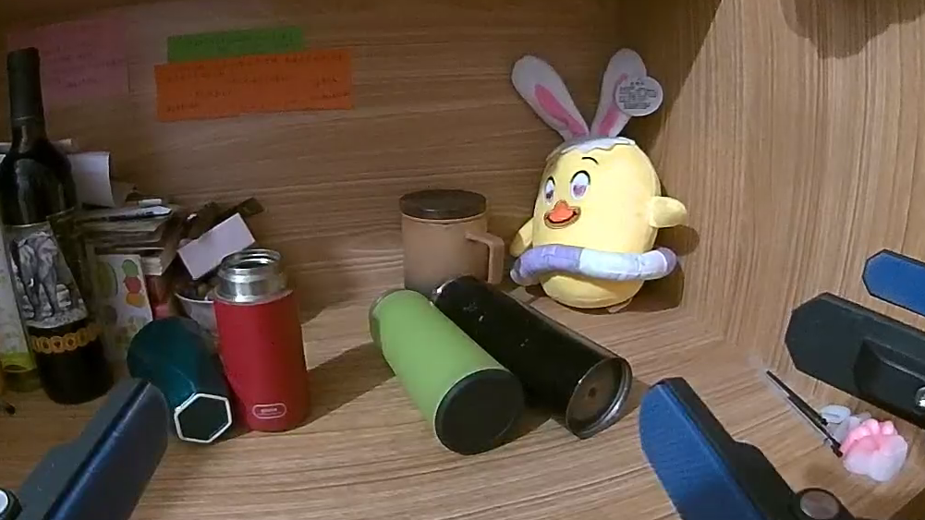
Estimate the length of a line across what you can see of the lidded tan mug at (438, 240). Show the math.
Actual size ≈ 9.8 cm
Endpoints: (402, 243), (498, 236)
Size in the image = √((498 − 402)² + (243 − 236)²) = 96 px
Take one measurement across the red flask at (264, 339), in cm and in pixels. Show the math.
Actual size ≈ 6.0 cm
Endpoints: (219, 349), (302, 332)
Size in the image = √((302 − 219)² + (349 − 332)²) = 85 px
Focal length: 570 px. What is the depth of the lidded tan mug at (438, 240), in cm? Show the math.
Depth = focal length × actual size / size in the image = 570 × 9.8 / 96 = 58.2 cm
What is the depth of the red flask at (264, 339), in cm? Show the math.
Depth = focal length × actual size / size in the image = 570 × 6.0 / 85 = 40.2 cm
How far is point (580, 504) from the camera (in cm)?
30.6
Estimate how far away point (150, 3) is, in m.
0.523
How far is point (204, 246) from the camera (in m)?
0.526
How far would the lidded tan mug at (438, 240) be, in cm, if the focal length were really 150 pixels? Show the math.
Depth = focal length × actual size / size in the image = 150 × 9.8 / 96 = 15.3 cm
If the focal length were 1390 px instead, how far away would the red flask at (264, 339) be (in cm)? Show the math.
Depth = focal length × actual size / size in the image = 1390 × 6.0 / 85 = 98.1 cm
